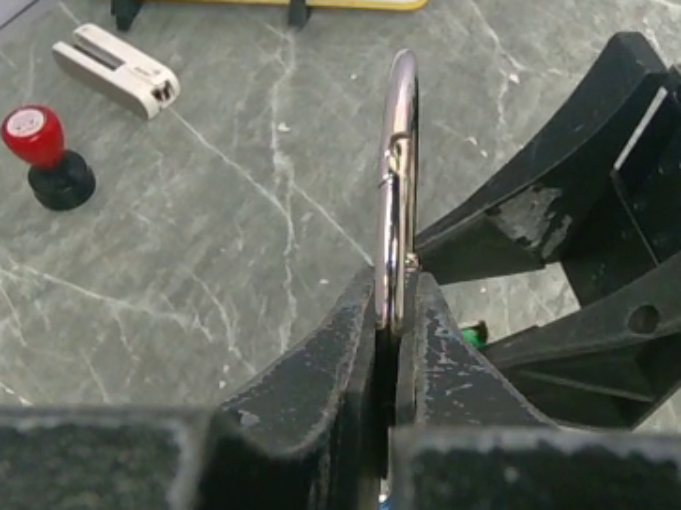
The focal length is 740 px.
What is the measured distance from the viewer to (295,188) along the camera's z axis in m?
0.548

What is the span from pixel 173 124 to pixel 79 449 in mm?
571

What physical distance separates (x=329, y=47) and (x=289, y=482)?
0.605m

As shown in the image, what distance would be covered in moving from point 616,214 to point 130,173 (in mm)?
406

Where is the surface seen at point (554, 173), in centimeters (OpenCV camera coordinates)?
(7.0, -2.7, 23.3)

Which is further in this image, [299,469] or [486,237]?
[486,237]

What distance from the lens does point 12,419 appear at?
0.038 m

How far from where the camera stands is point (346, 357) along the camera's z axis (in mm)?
96

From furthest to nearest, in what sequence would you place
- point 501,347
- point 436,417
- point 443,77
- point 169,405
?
point 443,77 → point 169,405 → point 501,347 → point 436,417

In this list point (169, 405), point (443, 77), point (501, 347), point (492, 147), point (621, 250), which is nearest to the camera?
point (501, 347)

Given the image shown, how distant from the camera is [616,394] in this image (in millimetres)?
228

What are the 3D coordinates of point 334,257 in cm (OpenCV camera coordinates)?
(-0.3, 0.1, 51.6)

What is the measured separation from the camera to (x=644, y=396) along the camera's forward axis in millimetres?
228

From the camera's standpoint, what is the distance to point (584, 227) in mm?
262

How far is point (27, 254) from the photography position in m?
0.532

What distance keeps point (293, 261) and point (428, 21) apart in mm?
264

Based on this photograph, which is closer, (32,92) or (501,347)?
(501,347)

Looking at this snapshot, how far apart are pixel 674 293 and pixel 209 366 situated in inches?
13.43

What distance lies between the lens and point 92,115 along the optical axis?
1.946 ft

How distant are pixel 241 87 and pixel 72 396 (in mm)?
267

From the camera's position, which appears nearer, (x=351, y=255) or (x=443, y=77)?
(x=351, y=255)

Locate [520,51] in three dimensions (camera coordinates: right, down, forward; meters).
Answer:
(0.155, -0.175, 0.609)

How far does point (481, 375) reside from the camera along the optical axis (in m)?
0.089
